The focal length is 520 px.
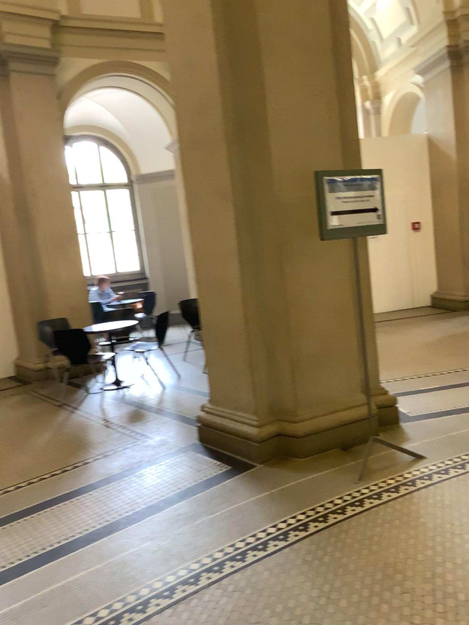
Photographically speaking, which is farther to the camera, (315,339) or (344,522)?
(315,339)

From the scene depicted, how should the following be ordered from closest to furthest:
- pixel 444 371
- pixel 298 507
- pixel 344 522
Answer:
1. pixel 344 522
2. pixel 298 507
3. pixel 444 371

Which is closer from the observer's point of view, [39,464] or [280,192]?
[280,192]

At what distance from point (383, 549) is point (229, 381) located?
5.30ft

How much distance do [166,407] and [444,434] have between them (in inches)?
96.9

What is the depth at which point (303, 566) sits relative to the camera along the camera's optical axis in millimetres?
2293

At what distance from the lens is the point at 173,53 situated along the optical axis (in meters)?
3.48

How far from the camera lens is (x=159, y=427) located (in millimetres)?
4414

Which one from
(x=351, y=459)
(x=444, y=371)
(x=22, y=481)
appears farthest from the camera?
(x=444, y=371)

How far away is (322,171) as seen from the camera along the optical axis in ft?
11.6

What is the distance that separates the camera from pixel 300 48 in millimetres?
3402

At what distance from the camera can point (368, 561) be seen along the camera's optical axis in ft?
7.47

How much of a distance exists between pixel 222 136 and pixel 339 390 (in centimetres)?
191

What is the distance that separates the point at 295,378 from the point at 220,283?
832mm

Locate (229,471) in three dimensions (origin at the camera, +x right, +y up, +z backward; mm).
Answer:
(-38, -1038, -3373)

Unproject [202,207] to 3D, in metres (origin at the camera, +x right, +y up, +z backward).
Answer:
(-0.23, 0.71, -3.60)

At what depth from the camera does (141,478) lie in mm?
3410

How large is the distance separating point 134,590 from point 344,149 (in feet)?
9.99

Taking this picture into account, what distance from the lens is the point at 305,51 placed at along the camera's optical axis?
342 cm

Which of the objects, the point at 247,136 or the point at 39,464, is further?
the point at 39,464

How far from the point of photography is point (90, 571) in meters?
2.44

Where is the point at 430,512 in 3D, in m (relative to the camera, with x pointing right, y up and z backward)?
(0.97, -1.01, -2.60)

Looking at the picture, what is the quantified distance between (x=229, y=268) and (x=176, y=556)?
1765 millimetres
